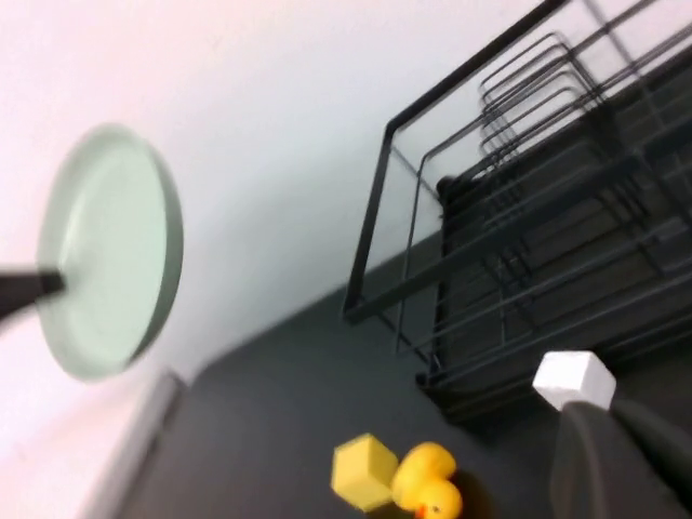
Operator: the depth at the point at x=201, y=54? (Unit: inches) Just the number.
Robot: 25.9
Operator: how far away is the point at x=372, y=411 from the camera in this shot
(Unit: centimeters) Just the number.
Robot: 55.4
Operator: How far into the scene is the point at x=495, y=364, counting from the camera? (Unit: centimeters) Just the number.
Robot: 48.0
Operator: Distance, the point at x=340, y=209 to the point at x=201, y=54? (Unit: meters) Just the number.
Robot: 0.222
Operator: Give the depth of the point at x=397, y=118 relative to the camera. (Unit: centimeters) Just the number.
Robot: 66.4
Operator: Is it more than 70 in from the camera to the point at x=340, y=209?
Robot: no
